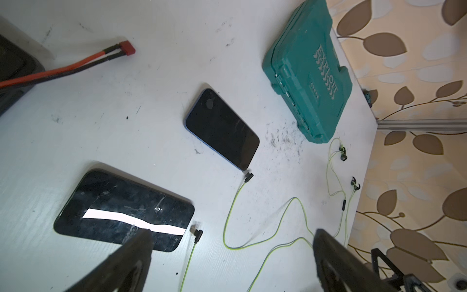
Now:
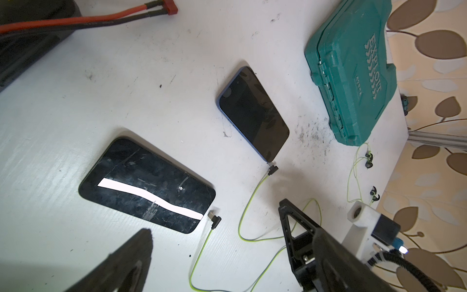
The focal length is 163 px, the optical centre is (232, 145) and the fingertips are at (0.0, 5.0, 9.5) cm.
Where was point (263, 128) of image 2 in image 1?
[233, 140]
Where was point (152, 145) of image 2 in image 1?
[125, 173]
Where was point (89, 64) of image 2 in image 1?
[55, 109]
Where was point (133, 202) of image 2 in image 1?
[111, 230]
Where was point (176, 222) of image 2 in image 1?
[158, 242]
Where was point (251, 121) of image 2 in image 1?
[220, 136]
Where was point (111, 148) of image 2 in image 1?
[83, 182]
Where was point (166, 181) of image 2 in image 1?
[142, 204]
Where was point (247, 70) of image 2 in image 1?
[210, 91]
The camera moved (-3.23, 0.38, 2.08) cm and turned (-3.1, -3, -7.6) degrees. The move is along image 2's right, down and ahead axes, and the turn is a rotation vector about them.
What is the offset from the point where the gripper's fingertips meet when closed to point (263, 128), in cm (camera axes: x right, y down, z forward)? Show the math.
Same point in image 1: (233, 140)
Lens distortion: small
Corrected for the turn = (233, 140) rotated by (3.1, 3, 7.6) degrees = (243, 132)
Shift in x = 243 - 263 = -20 px
Pixels from centre = 243 - 232 = 11 px
Depth = (focal length * move right - pixels from centre * move ahead) / shift = (163 * (-3.23) - 11 * 2.08) / (-20) = (-526.49 - 22.88) / (-20) = -549.37 / (-20) = 27.5 cm
Right of the camera ~ 5.2 cm
Down from the camera ~ -2.6 cm
Offset = (right, down, depth) - fingertips = (5.2, -2.6, 27.5) - (0.0, 5.0, 9.5) = (5.2, -7.6, 18.0) cm
Between the fingers? no
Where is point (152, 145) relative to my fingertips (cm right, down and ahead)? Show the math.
Same point in image 1: (125, 173)
Lens distortion: small
Corrected for the turn = (125, 173) rotated by (3.1, 3, 7.6) degrees = (135, 150)
Shift in x = 135 - 152 = -17 px
Pixels from centre = 135 - 232 = -97 px
Depth = (focal length * move right - pixels from centre * move ahead) / shift = (163 * (-3.23) - (-97) * 2.08) / (-17) = (-526.49 - (-201.76)) / (-17) = -324.73 / (-17) = 19.1 cm
Right of the camera ~ -9.5 cm
Down from the camera ~ 0.1 cm
Offset = (right, down, depth) - fingertips = (-9.5, 0.1, 19.1) - (0.0, 5.0, 9.5) = (-9.5, -4.9, 9.6) cm
Between the fingers? no
